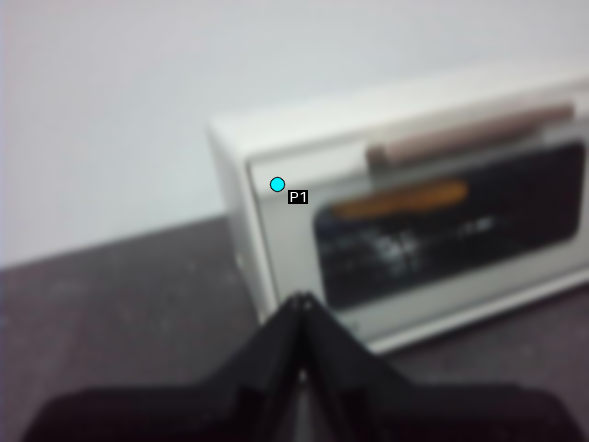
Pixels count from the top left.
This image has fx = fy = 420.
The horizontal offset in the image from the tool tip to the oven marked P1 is 1.6 centimeters to the left.
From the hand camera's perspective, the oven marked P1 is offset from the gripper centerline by 0.4 centimeters up.
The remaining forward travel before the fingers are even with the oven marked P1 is 13.6 centimeters.
